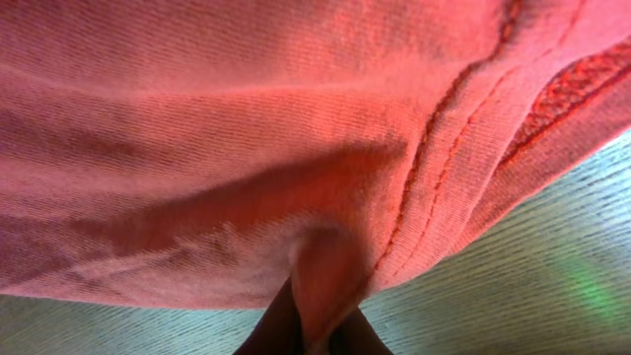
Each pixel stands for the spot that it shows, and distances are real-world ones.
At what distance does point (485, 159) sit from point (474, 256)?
3.2cm

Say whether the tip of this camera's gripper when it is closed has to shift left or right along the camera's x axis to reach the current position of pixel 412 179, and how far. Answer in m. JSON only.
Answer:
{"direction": "right", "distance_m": 0.023}

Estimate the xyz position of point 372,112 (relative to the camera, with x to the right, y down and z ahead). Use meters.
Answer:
(0.013, -0.013, 0.068)

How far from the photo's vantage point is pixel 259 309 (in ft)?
0.361

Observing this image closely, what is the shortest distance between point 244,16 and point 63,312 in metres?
0.139

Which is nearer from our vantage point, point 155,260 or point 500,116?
point 500,116

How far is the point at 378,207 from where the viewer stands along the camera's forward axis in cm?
7.5

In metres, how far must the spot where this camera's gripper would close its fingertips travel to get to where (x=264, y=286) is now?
0.014

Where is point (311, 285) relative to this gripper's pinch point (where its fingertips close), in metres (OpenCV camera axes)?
(0.000, -0.009, -0.018)

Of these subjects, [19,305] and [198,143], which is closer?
[198,143]

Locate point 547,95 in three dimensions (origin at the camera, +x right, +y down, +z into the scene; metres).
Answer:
(0.045, -0.016, 0.061)

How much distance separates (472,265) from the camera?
8.8cm

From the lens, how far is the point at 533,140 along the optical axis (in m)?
0.065

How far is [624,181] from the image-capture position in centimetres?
6.9

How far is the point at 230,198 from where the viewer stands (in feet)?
0.271

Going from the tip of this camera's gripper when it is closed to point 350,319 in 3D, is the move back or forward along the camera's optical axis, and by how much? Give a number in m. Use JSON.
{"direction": "back", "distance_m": 0.028}

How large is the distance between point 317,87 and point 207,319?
9.7 cm

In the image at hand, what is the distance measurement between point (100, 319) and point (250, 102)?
118mm

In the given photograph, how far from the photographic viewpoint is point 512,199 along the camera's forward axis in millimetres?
72

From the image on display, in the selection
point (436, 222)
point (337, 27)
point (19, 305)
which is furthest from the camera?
point (19, 305)

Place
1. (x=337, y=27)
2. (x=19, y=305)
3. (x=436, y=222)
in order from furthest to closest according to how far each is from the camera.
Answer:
(x=19, y=305) → (x=436, y=222) → (x=337, y=27)

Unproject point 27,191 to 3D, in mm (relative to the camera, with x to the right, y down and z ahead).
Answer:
(-79, 4, 88)

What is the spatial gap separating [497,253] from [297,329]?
0.185 feet

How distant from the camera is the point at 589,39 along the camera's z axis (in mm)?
53

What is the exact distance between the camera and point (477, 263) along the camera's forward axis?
8.7 centimetres

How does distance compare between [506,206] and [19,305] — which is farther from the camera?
[19,305]
